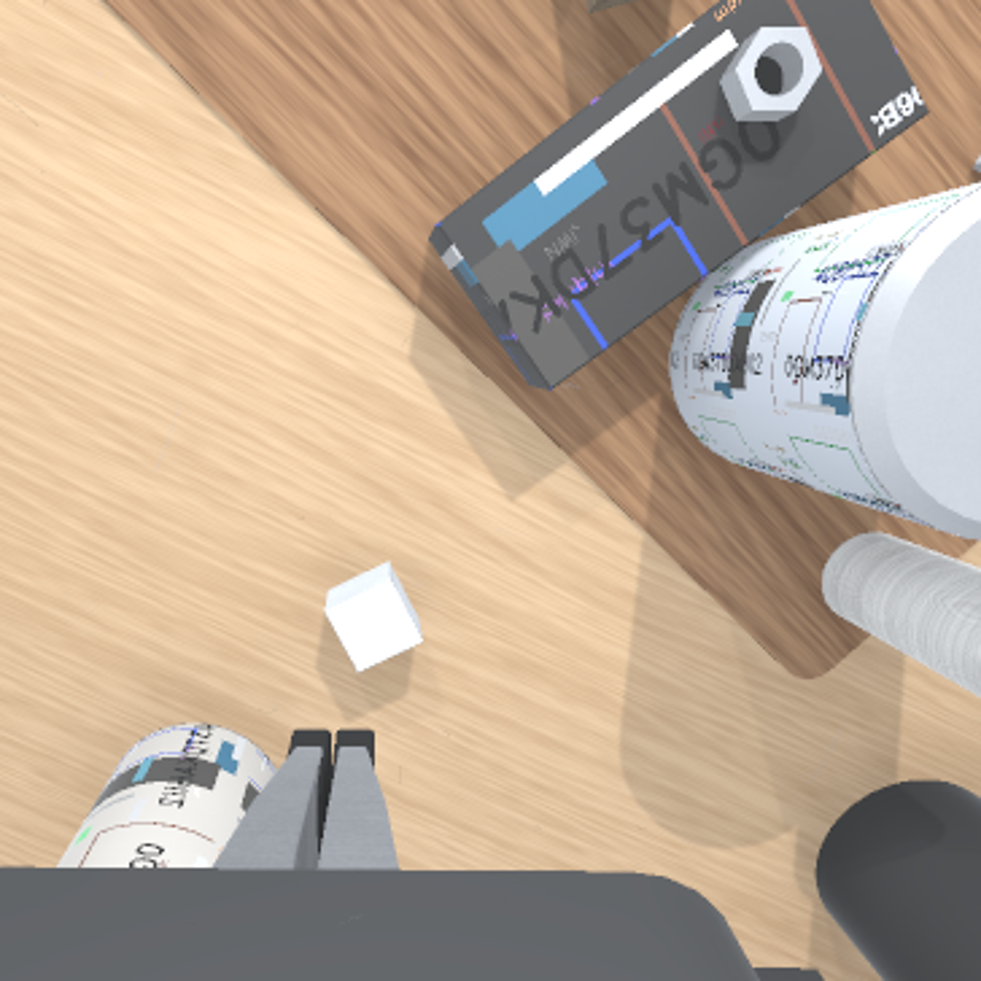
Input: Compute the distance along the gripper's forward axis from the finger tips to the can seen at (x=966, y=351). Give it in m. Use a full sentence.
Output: The approach depth from the fingertips to the can seen at (x=966, y=351) is about 0.03m.
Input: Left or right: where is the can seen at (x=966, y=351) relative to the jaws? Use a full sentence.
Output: To grasp the can seen at (x=966, y=351), the jaws have to slide right.
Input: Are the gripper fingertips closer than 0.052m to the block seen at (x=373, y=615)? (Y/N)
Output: N
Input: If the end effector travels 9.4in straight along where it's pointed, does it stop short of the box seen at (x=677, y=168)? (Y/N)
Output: N
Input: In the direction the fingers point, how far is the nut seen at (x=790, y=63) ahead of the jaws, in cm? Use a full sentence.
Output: Along where the gripper points, the separation between its tips and the nut seen at (x=790, y=63) is 10cm.
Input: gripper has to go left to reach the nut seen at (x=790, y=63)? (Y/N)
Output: N
